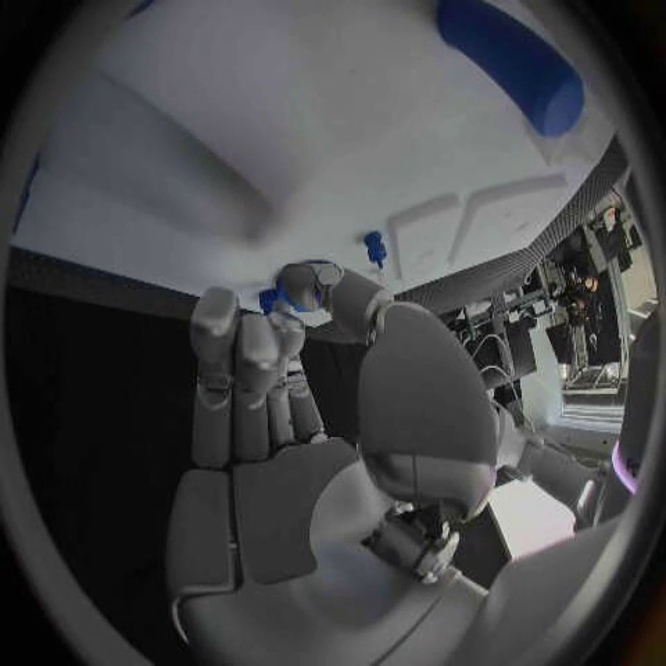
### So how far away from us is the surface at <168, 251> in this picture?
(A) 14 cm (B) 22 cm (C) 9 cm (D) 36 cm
(C)

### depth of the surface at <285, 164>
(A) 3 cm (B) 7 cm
(B)

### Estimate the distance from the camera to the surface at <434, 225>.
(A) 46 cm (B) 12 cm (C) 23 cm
(B)

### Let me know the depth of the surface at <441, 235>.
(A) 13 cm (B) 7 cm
(A)

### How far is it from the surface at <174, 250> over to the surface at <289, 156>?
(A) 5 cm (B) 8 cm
(B)

